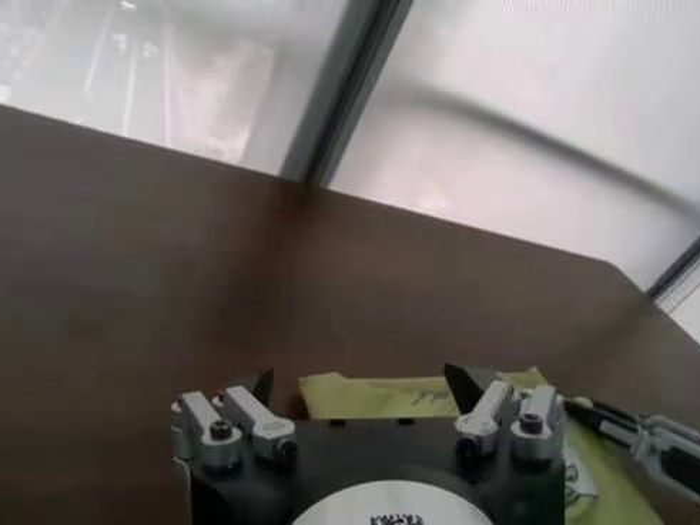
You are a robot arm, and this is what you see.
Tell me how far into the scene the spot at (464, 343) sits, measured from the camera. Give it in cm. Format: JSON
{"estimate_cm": 50.7}
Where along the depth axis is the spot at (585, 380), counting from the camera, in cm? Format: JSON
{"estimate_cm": 55.6}
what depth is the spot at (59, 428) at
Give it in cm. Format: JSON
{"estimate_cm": 26.1}
